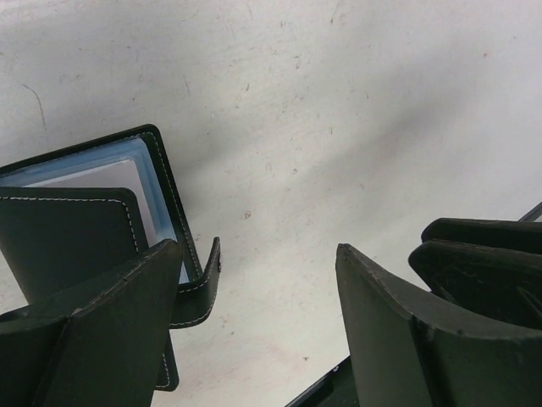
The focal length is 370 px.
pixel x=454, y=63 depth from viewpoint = 12 inches.
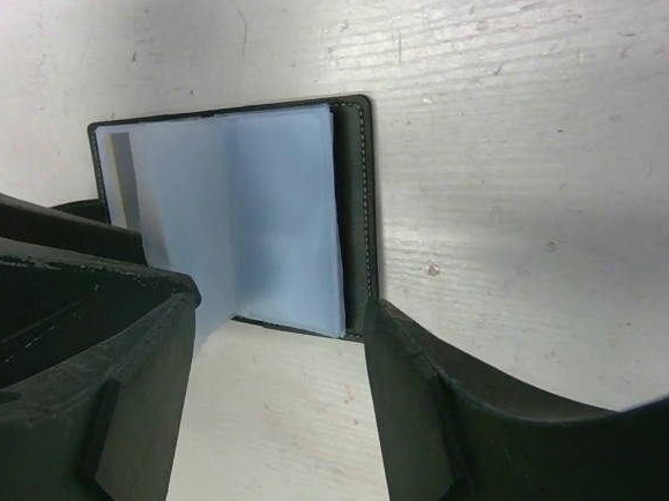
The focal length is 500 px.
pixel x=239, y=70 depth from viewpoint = 8 inches.
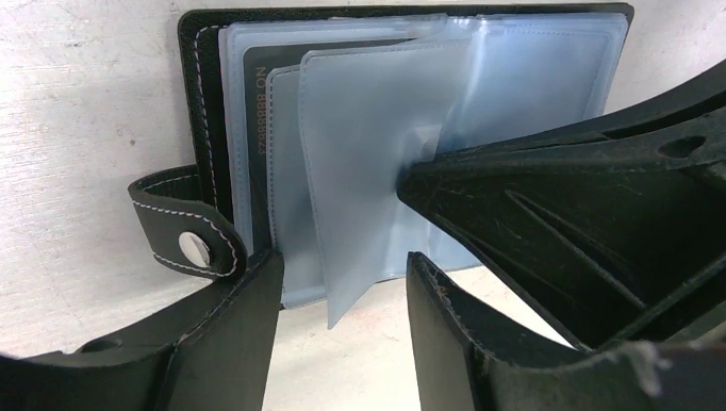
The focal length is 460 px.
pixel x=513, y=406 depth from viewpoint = 2 inches.
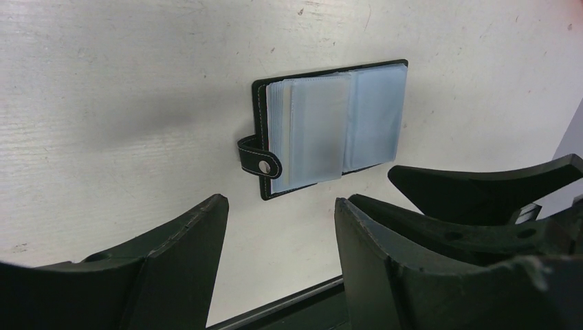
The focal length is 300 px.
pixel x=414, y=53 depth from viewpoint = 11 inches.
